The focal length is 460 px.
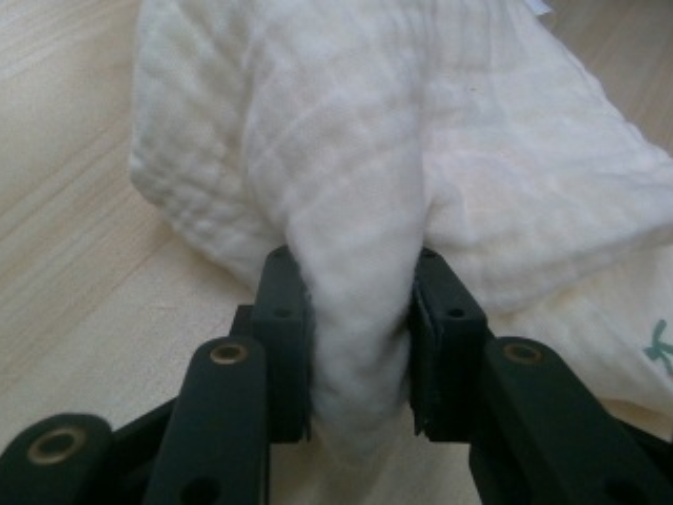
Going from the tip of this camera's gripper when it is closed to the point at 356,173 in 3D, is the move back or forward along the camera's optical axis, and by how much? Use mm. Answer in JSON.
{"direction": "back", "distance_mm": 27}

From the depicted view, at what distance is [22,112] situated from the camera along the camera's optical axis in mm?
126

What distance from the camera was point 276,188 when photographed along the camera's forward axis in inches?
3.54

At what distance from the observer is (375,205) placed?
87 mm

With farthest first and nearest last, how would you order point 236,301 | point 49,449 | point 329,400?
point 236,301
point 329,400
point 49,449

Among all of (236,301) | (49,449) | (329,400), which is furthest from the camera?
(236,301)

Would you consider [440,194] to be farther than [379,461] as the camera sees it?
Yes

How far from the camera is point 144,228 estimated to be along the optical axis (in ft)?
0.379

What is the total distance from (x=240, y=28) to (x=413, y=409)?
0.081m

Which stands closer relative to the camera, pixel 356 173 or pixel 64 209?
pixel 356 173

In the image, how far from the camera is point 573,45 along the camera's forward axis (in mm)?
180

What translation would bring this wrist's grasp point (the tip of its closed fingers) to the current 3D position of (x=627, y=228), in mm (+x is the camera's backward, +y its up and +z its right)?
(-3, 14, 69)

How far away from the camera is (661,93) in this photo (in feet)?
0.575

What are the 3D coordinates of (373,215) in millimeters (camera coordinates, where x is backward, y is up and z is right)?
(-87, 7, 7)

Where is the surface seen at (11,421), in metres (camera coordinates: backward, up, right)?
(-0.092, -0.036, -0.069)

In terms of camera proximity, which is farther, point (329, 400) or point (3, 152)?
point (3, 152)

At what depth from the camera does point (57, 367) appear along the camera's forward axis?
98 mm

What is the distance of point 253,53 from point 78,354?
76 millimetres

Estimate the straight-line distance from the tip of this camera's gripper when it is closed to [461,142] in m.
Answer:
0.058

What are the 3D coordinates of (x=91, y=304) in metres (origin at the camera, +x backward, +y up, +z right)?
(-0.106, -0.012, -0.059)

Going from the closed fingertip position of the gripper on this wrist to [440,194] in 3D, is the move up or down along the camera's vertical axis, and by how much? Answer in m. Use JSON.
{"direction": "up", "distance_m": 0.022}

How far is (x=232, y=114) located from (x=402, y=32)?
4.0cm

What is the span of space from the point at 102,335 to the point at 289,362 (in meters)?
0.057

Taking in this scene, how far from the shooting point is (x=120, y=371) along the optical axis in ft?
0.330

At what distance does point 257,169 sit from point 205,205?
0.60 inches

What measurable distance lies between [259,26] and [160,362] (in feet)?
0.248

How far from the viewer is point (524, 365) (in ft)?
0.224
